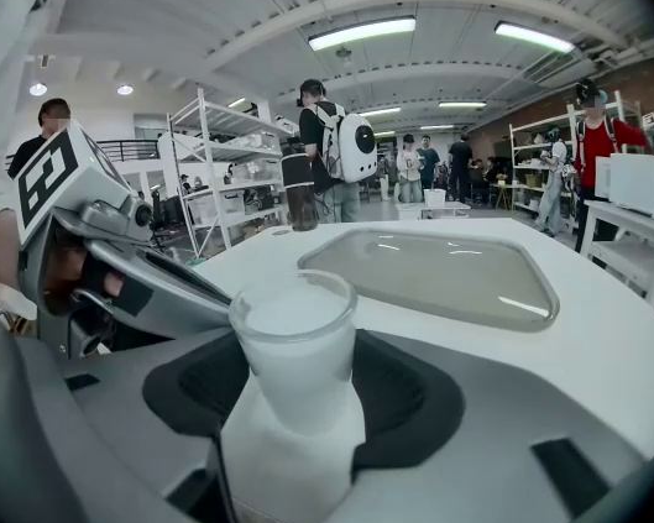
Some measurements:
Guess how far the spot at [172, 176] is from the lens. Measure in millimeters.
5259
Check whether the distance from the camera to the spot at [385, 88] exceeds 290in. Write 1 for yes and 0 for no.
0
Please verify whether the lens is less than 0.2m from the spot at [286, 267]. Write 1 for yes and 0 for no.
0
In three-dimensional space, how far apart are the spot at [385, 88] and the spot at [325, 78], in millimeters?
1539
